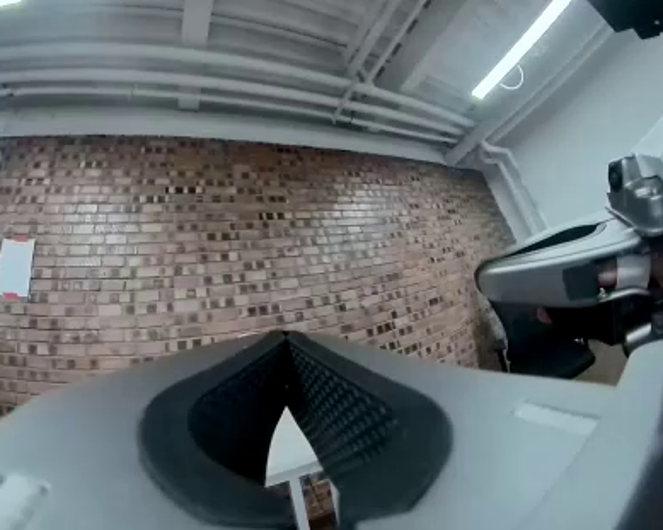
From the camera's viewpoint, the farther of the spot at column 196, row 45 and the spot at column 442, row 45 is the spot at column 442, row 45.
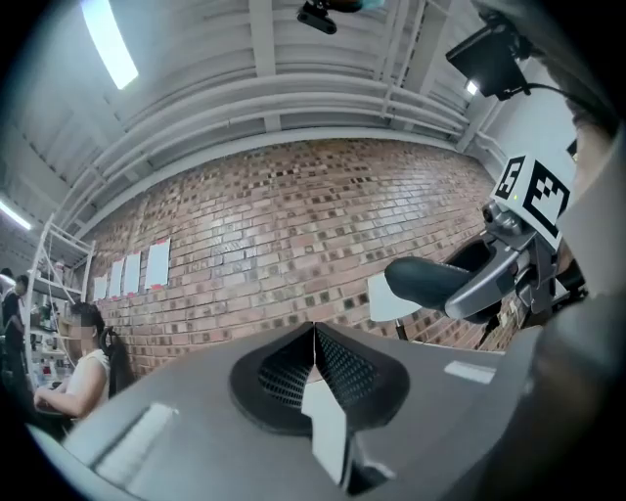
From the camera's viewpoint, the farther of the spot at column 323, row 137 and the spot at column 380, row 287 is the spot at column 323, row 137.
